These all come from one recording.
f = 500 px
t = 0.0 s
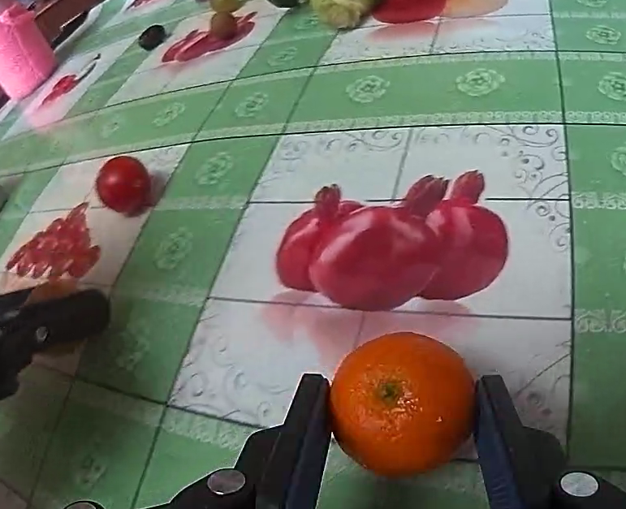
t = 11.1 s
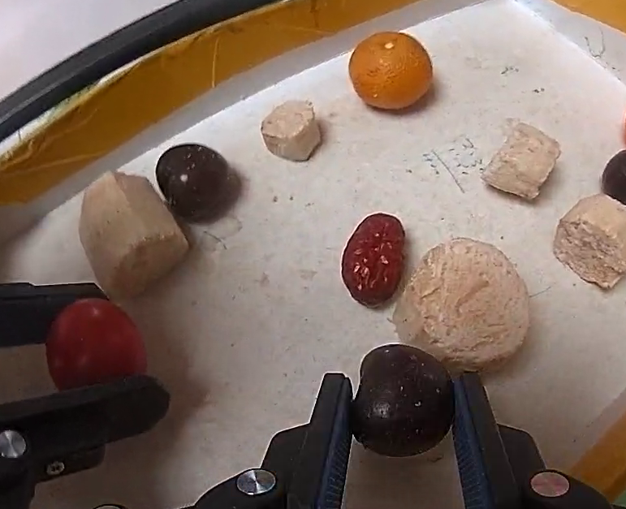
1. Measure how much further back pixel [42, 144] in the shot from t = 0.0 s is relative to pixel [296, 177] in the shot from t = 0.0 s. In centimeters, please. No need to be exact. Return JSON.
{"result_cm": 16}
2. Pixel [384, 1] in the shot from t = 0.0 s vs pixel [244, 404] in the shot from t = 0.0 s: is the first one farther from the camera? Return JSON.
{"result": true}
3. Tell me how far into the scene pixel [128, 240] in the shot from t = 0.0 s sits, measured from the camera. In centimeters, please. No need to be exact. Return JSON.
{"result_cm": 24}
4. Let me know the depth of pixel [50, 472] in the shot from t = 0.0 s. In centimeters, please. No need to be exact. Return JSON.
{"result_cm": 17}
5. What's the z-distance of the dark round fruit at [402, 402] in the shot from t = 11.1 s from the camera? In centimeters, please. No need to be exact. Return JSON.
{"result_cm": 11}
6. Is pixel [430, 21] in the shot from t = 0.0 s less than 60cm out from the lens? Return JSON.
{"result": true}
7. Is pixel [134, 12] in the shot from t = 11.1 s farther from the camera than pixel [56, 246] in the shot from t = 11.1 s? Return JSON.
{"result": true}
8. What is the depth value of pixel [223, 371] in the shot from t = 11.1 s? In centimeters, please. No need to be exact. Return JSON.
{"result_cm": 15}
